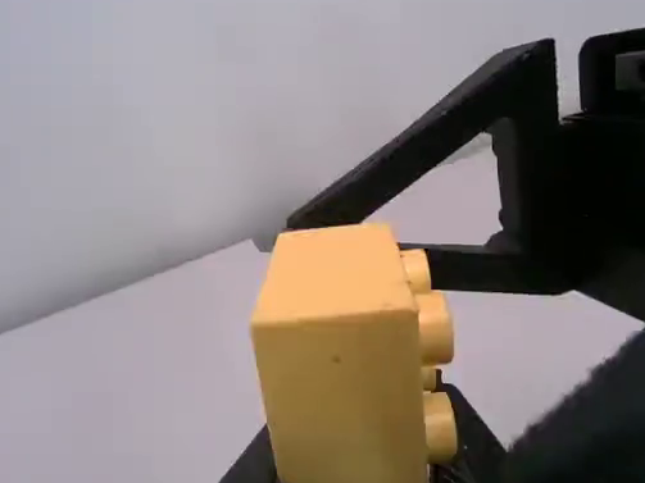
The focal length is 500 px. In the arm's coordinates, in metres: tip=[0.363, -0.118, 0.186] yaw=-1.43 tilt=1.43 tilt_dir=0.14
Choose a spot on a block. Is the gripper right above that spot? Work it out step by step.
Block: pixel (340, 396)
Where the gripper would land: (372, 414)
Gap right in the picture ~ -0.003 m
Gap up in the picture ~ -0.021 m, after correcting for the viewing angle (in raw pixels, the point is above the landing spot)
Picture right, in the arm's axes = (cos(yaw), sin(yaw)) = (cos(-1.43), sin(-1.43)) = (0.140, -0.990)
Picture up, in the arm's axes = (-sin(yaw), cos(yaw)) = (0.990, 0.140)
Move = gap right * picture right + gap up * picture up = -0.003 * (0.140, -0.990) + (-0.021) * (0.990, 0.140) = (-0.021, 0.000) m
New position = tip + move = (0.363, -0.118) + (-0.021, 0.000) = (0.342, -0.118) m
Distance to move = sqrt((-0.021)**2 + 0.000**2) = 0.021 m
Lined up (within 0.02 m)? 0.021 >= 0.02, so no
